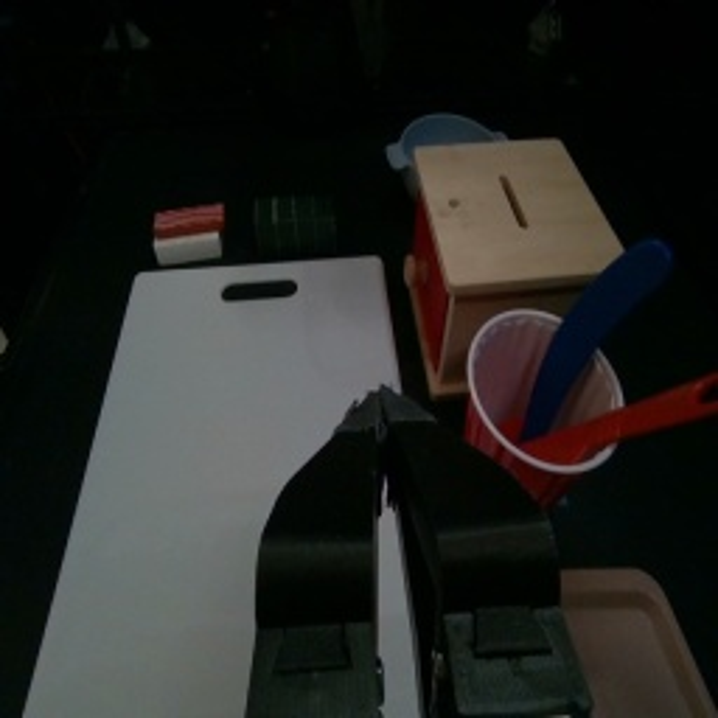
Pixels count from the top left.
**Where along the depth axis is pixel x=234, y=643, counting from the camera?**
294 mm

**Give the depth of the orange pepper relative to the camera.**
Orange pepper not visible

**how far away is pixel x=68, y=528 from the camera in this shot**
333 mm

